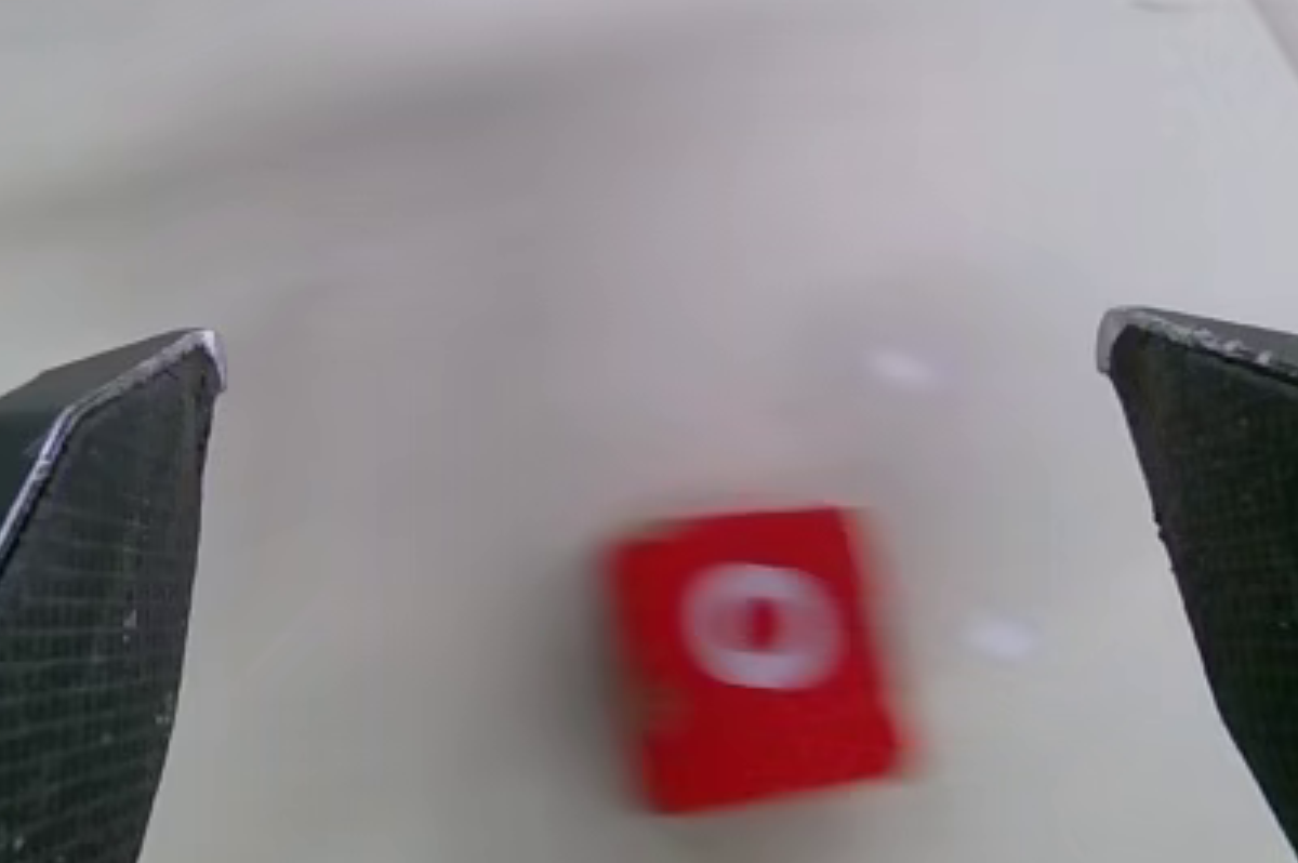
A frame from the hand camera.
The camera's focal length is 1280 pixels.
Any idea how wide the red letter block located at 744,608 is? Measure in inches. Leave out the unit. 1.0
